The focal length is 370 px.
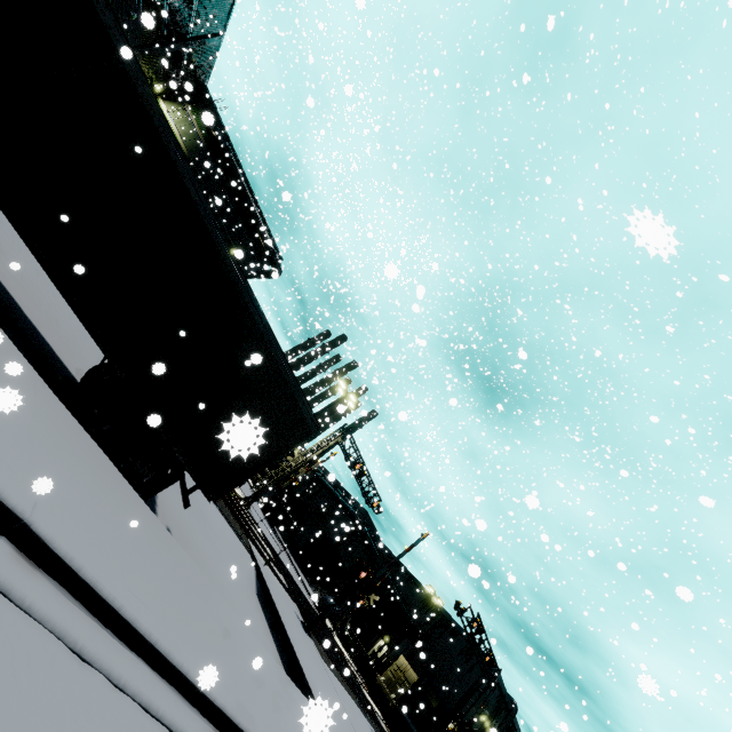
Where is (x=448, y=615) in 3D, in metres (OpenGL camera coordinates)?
(14.04, -42.31, -61.97)

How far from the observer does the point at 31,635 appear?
2924 millimetres

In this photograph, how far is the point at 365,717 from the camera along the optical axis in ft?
70.8

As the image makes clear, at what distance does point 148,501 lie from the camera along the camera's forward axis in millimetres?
8258

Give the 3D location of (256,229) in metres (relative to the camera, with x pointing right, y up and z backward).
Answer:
(-10.72, 13.41, -35.91)

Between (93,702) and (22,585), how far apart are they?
118 centimetres

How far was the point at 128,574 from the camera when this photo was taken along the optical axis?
4328mm

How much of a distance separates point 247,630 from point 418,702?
36756 mm

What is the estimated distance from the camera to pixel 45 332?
8.38 m

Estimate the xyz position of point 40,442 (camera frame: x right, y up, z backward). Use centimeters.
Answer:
(-373, -87, -420)

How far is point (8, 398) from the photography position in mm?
1484

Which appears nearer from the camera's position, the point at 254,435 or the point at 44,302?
the point at 254,435

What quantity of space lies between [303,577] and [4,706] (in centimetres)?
4686

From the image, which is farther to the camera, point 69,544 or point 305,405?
point 305,405

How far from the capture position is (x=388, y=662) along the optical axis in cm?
4522

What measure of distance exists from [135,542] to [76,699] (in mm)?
2237

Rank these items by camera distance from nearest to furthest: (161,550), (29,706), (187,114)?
1. (29,706)
2. (161,550)
3. (187,114)

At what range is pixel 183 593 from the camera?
18.4 ft

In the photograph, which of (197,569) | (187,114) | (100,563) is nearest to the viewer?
(100,563)

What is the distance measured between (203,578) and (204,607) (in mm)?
962

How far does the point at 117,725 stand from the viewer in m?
3.20

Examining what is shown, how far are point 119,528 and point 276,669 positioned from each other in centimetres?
571

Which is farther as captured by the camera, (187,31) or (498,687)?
(498,687)
